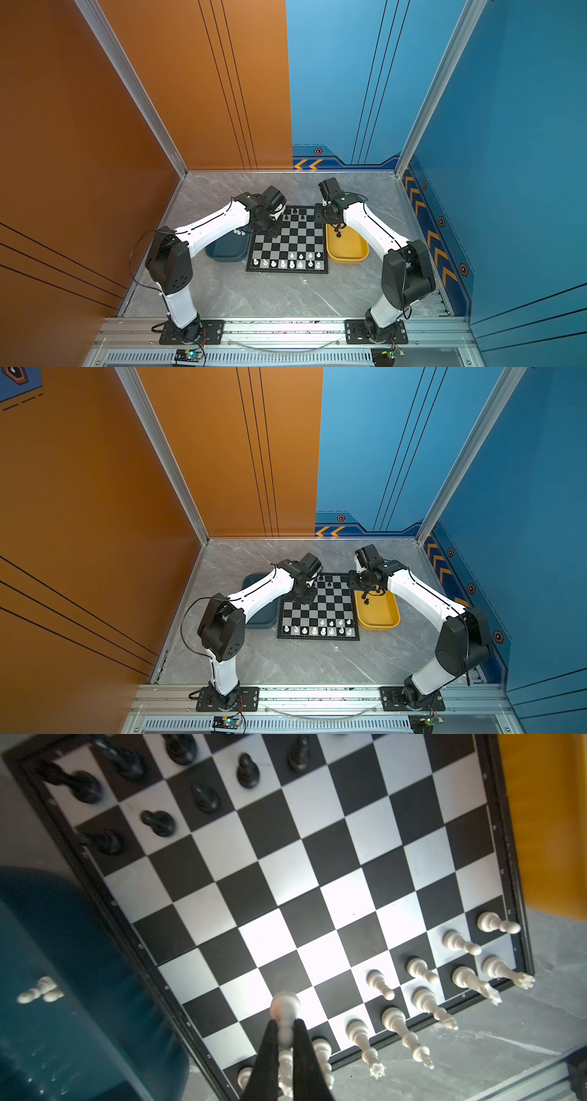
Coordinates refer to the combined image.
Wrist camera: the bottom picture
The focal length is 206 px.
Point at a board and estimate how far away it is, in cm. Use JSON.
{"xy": [317, 867], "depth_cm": 15.9}
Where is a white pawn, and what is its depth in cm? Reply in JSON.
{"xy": [284, 1005], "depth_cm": 9.8}
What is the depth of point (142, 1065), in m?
0.142
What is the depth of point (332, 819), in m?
0.153
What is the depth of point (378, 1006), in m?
0.187
